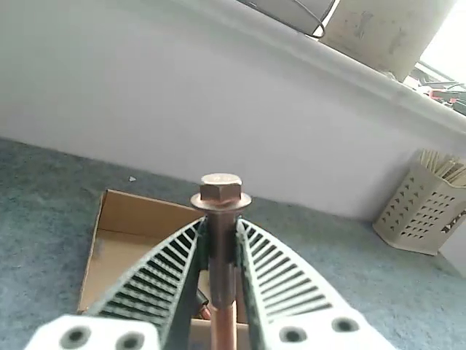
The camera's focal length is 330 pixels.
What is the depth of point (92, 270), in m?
0.311
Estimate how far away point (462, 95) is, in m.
0.586
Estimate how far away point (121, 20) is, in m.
0.392
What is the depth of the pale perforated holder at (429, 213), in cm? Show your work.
Real size ~ 15.5 cm
Edges: (400, 248), (446, 180)
Size in the image = sqrt((446 - 400)**2 + (248 - 180)**2) = 82 px
Distance from the camera = focal length * real size / size in the image = 330 * 15.5 / 82 = 62.4 cm
